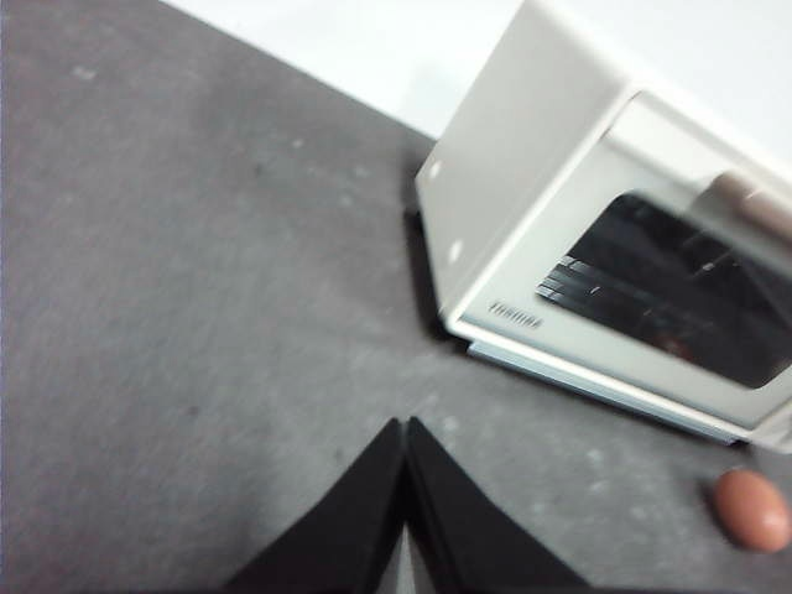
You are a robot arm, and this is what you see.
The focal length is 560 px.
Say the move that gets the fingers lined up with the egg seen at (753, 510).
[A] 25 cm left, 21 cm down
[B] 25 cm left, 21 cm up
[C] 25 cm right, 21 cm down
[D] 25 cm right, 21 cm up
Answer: C
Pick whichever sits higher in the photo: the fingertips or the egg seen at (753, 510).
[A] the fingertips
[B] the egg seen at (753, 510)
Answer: A
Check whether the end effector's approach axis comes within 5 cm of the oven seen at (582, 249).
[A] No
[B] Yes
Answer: A
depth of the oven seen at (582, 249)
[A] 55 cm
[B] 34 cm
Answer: B
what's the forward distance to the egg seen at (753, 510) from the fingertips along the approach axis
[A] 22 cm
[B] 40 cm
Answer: A
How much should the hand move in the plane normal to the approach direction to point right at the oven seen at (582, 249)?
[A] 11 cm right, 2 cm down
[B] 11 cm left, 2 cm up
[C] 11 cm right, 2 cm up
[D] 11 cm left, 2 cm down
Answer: A
